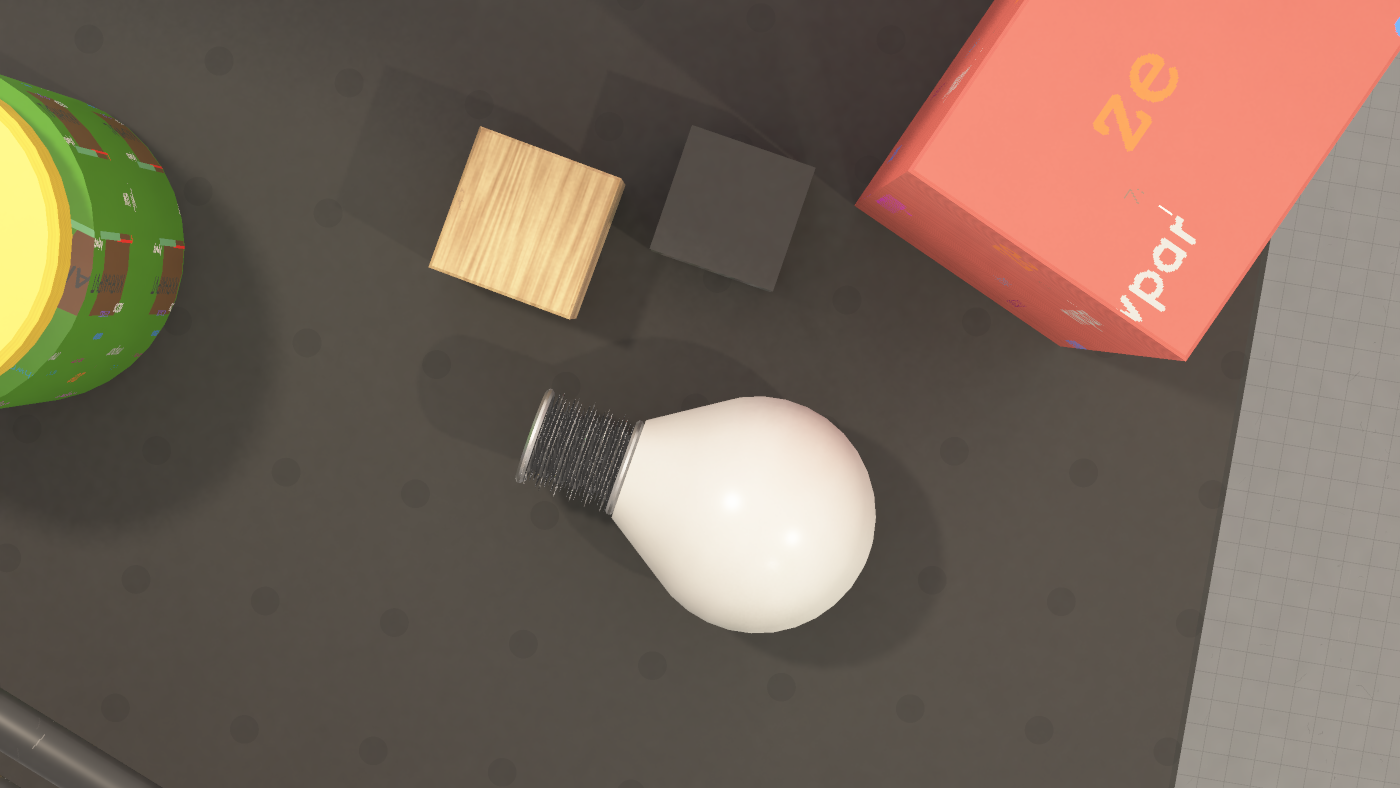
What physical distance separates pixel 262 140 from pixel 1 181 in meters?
0.130

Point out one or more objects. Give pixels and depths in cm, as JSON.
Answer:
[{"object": "block", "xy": [527, 223], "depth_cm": 63.4}, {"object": "cube", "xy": [732, 208], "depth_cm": 63.8}]

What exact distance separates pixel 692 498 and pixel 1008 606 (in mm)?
104

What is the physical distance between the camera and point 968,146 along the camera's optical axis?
0.495m

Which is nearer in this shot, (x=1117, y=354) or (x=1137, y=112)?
(x=1137, y=112)

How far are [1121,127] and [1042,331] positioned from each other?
17.1 cm

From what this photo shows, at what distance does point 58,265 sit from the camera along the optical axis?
550mm

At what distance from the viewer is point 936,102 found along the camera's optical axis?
58.7cm

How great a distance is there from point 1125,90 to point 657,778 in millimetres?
260

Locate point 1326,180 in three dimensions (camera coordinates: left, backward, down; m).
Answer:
(-0.320, -1.310, -0.109)

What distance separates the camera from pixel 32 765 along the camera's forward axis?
0.525 m

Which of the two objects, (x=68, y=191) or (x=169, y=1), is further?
(x=169, y=1)

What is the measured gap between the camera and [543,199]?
63.4cm

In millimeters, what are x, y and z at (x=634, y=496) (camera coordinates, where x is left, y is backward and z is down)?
(16, -629, 25)

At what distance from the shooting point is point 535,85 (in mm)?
670

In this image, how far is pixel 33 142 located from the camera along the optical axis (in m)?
0.550

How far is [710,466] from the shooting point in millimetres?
620

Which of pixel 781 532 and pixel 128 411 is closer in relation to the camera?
pixel 781 532
